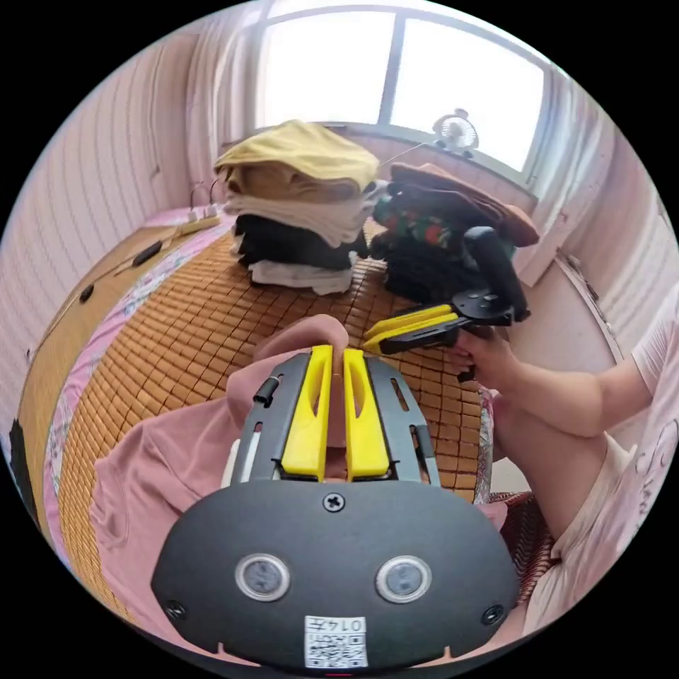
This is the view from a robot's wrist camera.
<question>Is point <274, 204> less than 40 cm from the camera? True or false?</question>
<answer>true</answer>
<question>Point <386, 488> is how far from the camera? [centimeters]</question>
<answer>4.8 cm</answer>
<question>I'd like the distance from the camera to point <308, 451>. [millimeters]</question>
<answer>64 mm</answer>
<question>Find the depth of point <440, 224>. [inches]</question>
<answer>11.8 in</answer>
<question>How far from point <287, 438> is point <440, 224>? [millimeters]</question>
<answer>399 mm</answer>
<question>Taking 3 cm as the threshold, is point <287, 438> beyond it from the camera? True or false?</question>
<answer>true</answer>
